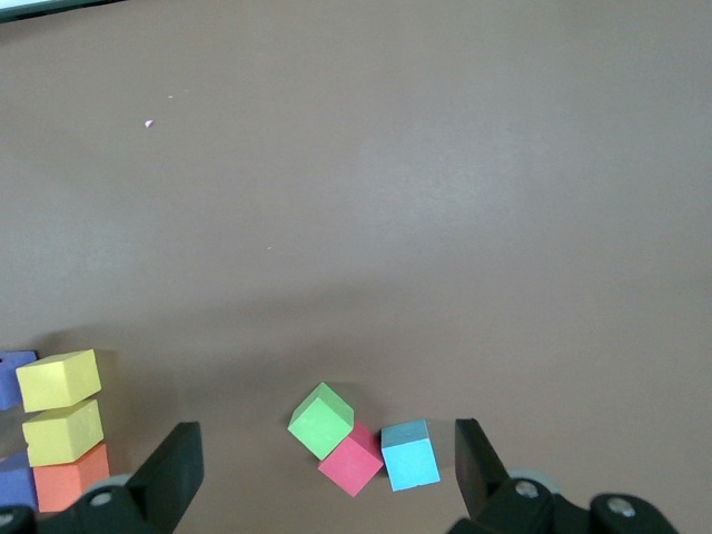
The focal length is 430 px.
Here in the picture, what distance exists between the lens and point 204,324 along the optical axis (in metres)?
0.592

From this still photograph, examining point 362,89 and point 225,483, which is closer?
point 362,89

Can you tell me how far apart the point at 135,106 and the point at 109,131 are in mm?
50

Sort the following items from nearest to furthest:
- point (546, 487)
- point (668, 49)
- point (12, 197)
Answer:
point (546, 487), point (668, 49), point (12, 197)

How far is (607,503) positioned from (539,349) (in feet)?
1.695

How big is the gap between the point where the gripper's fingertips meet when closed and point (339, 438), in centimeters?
40.4

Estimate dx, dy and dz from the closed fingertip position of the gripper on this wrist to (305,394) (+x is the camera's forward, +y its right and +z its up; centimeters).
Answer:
(43.1, -6.3, -11.4)

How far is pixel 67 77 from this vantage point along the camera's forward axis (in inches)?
22.54

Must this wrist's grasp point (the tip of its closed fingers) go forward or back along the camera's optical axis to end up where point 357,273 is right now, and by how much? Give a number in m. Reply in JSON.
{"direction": "forward", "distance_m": 0.414}

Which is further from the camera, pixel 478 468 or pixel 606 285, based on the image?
pixel 606 285

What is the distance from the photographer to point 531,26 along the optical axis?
1.785 feet

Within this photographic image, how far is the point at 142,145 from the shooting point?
576mm

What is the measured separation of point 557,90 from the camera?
549mm

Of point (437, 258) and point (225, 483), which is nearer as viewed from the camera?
point (437, 258)

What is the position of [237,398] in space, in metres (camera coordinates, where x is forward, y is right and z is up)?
(0.599, -0.169, -0.182)

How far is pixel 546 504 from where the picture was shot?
0.099 m

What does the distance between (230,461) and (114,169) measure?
435 millimetres

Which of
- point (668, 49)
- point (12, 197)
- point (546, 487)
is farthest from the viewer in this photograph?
point (12, 197)

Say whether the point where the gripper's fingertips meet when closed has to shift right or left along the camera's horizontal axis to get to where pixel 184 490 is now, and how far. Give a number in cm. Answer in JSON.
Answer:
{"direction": "left", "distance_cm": 4.4}

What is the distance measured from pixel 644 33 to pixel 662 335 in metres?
0.389

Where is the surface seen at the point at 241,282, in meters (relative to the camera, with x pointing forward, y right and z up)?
(0.585, -0.159, -0.018)

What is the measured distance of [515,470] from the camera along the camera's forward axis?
23.25 inches

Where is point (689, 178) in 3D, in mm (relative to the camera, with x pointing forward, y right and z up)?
(551, 427, 117)

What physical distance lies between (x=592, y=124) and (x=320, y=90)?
0.354m

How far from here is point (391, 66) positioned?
1.821ft

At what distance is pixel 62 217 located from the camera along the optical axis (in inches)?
23.16

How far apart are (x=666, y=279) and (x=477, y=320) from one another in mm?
254
